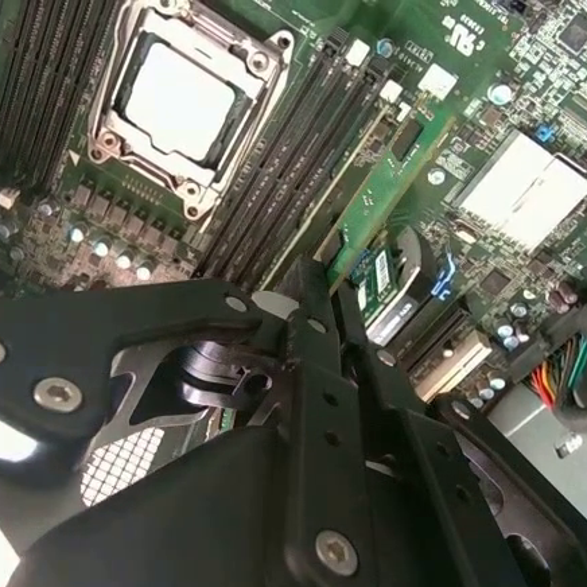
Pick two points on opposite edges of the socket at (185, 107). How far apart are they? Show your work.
True size ≈ 7.8 cm
Edge pixels: (102, 79), (260, 133)
Size in the image = √((260 - 102)² + (133 - 79)²) = 167 px
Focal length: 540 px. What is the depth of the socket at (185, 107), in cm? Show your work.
Depth = focal length × true size / size in the image = 540 × 7.8 / 167 = 25.2 cm
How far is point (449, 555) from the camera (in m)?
0.074
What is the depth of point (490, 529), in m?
0.081
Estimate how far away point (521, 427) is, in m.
0.291
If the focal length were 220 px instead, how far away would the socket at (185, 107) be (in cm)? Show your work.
Depth = focal length × true size / size in the image = 220 × 7.8 / 167 = 10.3 cm
